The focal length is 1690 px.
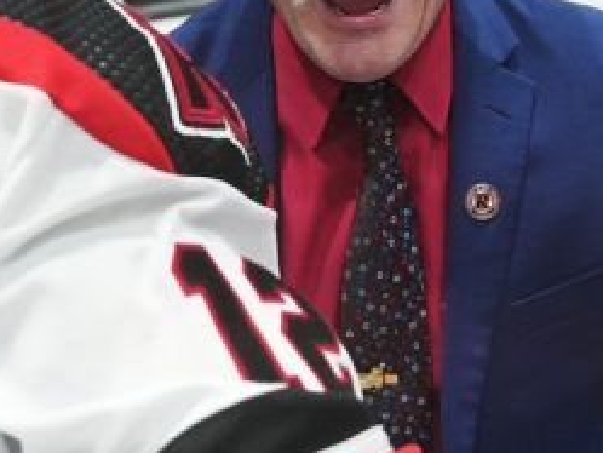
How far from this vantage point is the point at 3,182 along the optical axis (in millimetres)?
749

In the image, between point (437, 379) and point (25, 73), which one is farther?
point (437, 379)

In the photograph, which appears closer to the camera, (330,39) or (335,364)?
(335,364)

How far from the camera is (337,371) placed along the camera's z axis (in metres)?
0.80

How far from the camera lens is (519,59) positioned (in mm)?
1329

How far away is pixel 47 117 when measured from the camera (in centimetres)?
76

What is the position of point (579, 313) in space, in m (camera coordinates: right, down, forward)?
(0.21, 0.07, 1.28)

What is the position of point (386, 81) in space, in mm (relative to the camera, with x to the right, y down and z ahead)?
(66, -114, 1317)

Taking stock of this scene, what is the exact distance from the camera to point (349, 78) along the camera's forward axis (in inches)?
51.5

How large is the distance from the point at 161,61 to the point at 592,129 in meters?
0.55

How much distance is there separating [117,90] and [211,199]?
7cm

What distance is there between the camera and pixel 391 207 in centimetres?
128

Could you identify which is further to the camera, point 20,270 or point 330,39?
point 330,39

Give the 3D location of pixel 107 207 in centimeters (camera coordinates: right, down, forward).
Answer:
(-9, -1, 76)

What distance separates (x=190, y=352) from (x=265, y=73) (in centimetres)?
64

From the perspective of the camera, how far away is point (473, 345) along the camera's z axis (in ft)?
4.09

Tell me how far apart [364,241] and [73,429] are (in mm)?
565

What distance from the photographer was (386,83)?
4.32 ft

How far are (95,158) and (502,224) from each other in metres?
0.56

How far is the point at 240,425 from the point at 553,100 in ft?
2.10

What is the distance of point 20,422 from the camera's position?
734 mm
